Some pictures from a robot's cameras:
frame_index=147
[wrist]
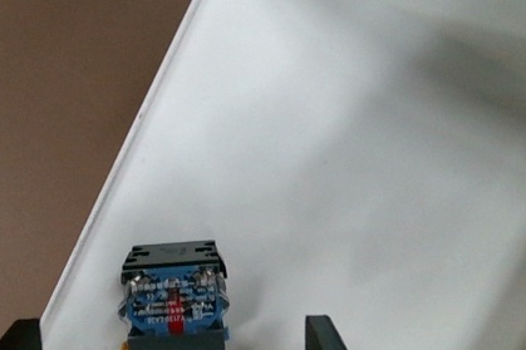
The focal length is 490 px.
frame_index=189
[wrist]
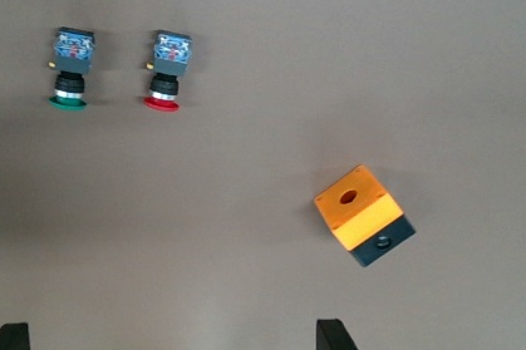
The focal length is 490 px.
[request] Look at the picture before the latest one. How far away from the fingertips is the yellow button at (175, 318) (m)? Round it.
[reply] 0.01
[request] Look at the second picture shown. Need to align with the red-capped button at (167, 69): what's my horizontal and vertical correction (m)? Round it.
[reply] 0.02 to the left, then 0.10 up
